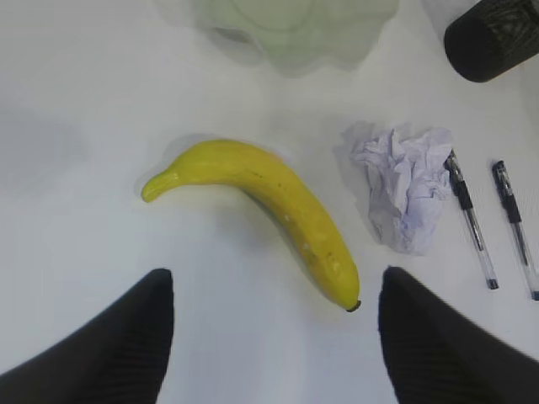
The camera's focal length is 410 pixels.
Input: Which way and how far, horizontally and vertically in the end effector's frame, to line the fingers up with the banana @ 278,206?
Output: 0.3 centimetres right, 5.6 centimetres down
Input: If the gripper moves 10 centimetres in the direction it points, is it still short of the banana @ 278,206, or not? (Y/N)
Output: Y
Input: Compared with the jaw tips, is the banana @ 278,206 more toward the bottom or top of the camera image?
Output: top
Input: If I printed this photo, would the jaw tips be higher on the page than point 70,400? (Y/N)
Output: Y
